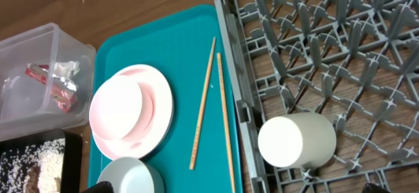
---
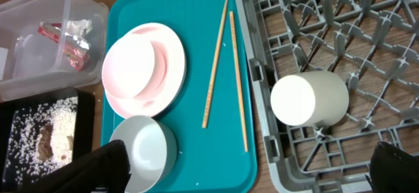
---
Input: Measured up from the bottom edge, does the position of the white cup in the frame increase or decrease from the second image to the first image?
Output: Decrease
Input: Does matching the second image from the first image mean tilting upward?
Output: No
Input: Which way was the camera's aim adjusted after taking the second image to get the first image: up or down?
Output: Up
